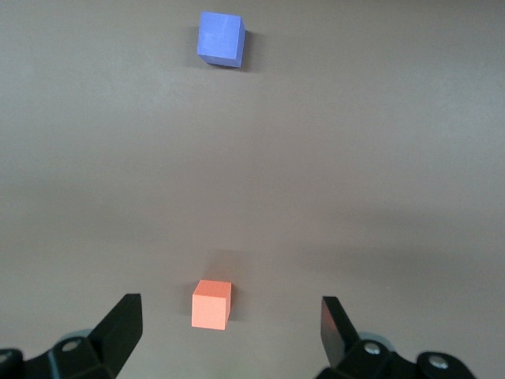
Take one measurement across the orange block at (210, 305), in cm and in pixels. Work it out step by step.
Physical size ≈ 8.5 cm
Opposite edges: (209, 328), (213, 280)
Size in pixels = √((213 − 209)² + (328 − 280)²) = 48 px
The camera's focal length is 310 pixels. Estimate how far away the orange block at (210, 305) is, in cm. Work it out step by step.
Distance = focal length × physical size ÷ size in pixels = 310 × 8.5 ÷ 48 = 54.9 cm
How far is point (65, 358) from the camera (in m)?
0.100
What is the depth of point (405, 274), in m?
0.559
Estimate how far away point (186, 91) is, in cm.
52.3
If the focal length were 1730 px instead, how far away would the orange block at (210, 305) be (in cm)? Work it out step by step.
Distance = focal length × physical size ÷ size in pixels = 1730 × 8.5 ÷ 48 = 306.4 cm
